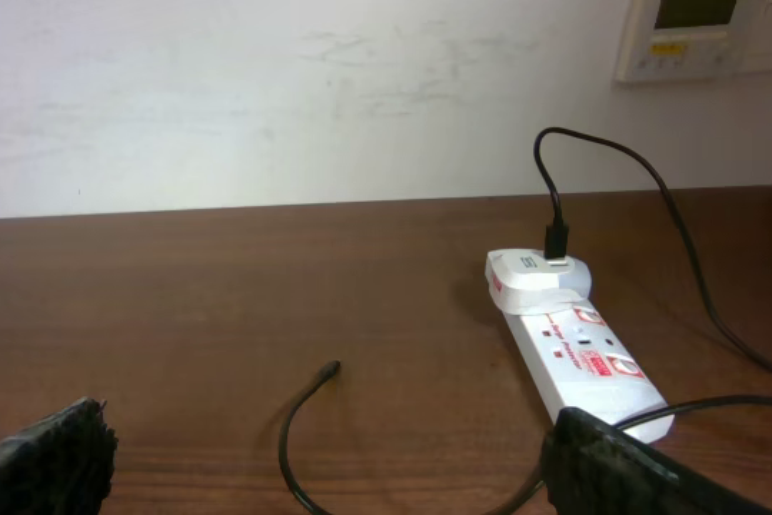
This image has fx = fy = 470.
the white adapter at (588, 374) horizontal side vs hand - right
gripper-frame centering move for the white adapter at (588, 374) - right 16 centimeters, down 12 centimeters
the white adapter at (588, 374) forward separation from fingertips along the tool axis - 17 centimeters
